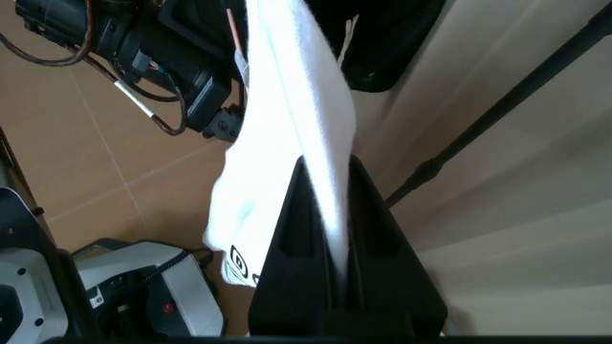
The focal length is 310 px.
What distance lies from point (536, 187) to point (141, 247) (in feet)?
3.601

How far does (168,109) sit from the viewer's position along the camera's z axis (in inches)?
56.24

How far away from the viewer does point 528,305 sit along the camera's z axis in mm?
768

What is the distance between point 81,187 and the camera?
4.039 feet

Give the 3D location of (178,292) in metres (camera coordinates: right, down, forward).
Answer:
(-0.385, 0.375, 0.956)

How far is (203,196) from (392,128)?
0.809 meters

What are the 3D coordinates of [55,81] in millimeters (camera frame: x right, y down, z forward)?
(-1104, -405, 1373)

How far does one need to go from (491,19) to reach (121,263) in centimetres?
112.8

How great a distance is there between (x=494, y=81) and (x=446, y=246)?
0.563 meters

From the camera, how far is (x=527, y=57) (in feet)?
1.605

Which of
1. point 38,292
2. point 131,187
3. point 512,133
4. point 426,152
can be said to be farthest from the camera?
point 131,187

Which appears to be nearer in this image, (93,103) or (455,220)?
(455,220)

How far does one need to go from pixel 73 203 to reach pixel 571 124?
4.990 ft

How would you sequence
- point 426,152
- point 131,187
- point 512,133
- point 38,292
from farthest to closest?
point 131,187 → point 426,152 → point 512,133 → point 38,292

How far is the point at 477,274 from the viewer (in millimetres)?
888

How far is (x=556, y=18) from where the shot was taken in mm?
428

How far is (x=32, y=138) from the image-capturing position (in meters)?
1.270

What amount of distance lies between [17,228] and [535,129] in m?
0.782

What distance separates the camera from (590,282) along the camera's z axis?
1.913 ft

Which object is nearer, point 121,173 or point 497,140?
point 497,140

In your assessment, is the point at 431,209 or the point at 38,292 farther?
the point at 431,209

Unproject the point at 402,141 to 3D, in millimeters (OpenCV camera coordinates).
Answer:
(292, -89, 908)

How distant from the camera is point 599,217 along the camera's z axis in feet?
1.668
